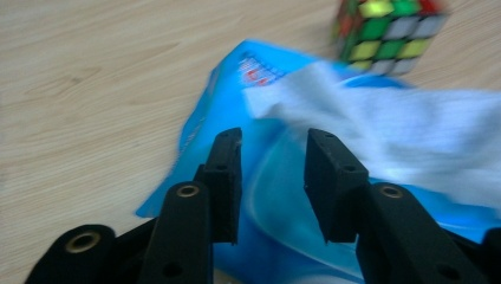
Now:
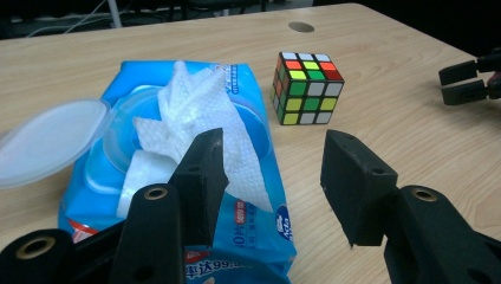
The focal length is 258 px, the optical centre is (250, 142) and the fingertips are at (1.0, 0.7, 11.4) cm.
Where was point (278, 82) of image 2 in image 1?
[346, 15]
